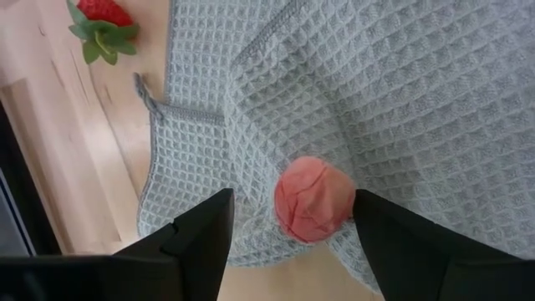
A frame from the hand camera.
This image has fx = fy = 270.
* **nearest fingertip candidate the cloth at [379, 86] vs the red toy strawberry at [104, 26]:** The cloth
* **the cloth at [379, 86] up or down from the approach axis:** Up
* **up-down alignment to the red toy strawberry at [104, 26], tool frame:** Up by 7.3 cm
